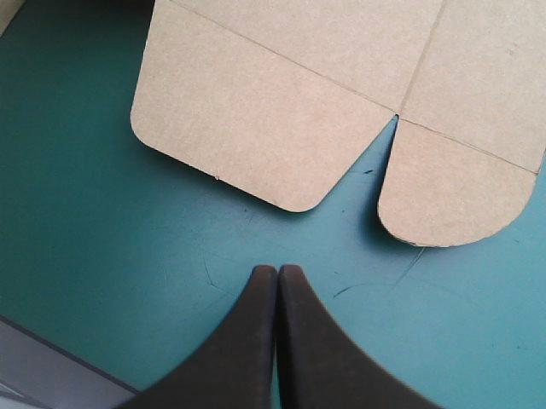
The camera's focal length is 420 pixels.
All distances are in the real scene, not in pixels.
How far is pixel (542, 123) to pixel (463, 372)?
16.2 centimeters
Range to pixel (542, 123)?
26.8 centimeters
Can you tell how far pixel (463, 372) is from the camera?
25.3 centimeters
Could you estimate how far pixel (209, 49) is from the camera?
26.0 centimeters
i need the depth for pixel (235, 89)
25.7 centimeters
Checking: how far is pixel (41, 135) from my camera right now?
27.9 centimeters
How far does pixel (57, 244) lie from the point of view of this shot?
26.3 centimeters
